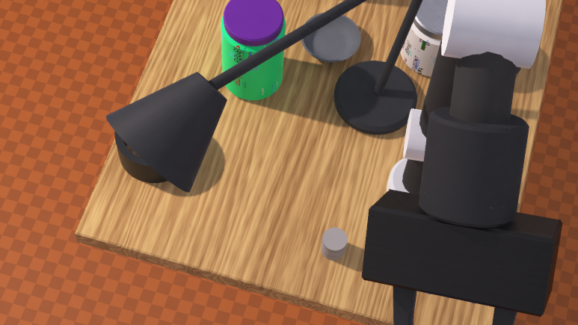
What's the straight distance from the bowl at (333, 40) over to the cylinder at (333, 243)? 0.31 m.
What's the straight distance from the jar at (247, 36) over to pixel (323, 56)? 0.18 m.
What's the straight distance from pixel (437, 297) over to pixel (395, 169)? 0.17 m.
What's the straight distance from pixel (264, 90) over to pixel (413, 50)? 0.20 m.
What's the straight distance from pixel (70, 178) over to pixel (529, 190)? 0.98 m.
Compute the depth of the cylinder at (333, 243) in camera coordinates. 1.25 m.
